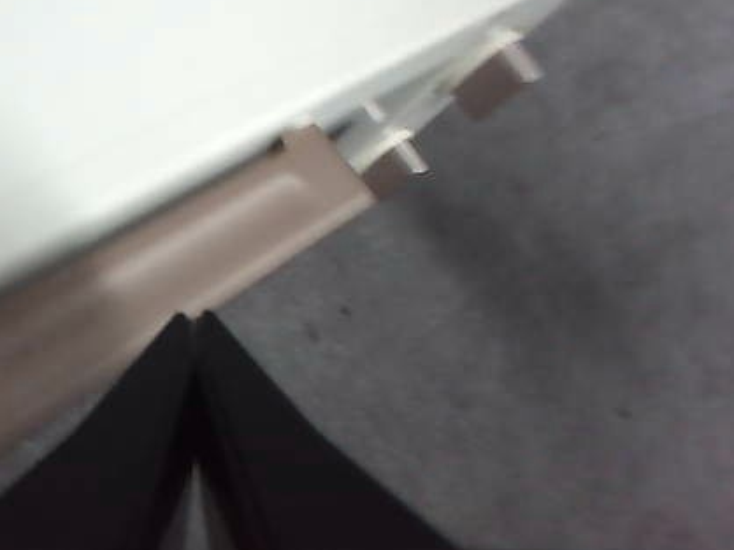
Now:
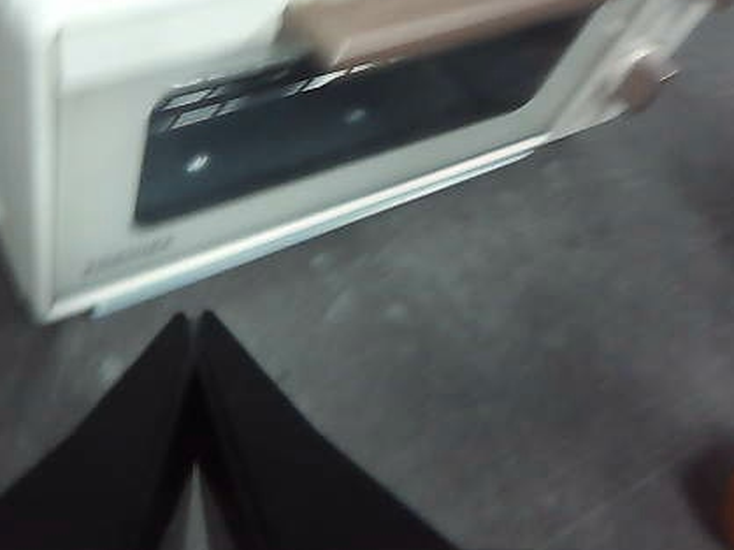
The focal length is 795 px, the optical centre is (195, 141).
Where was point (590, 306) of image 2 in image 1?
[327, 409]
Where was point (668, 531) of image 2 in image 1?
out of view
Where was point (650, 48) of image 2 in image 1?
[402, 131]
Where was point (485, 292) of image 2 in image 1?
hidden
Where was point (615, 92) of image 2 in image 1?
[364, 174]
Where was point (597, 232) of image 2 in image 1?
[342, 309]
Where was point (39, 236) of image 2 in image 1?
out of view
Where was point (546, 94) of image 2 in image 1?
hidden
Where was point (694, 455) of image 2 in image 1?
out of view
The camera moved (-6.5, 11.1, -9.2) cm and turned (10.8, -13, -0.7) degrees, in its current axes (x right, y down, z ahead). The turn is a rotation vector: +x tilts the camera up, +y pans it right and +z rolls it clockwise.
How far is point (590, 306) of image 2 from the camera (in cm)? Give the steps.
Same point in image 1: (327, 409)
Lens distortion: small
With the camera's turn undone = (327, 409) rotated by (-10.8, 13, 0.7) degrees = (541, 620)
Shift in y = 620 − 306 = 314 px
Pixels from centre = 620 − 141 = 479 px
Depth = (focal length × move down − pixels from centre × move ahead) ÷ shift = (795 × 11.1 − 479 × (-9.2)) ÷ 314 = (8824.5 − (-4406.8)) ÷ 314 = 13231.3 ÷ 314 = 42.1 cm
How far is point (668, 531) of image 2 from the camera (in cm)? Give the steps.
Same point in image 1: out of view, so can't triangulate
Depth ≈ 34.9 cm
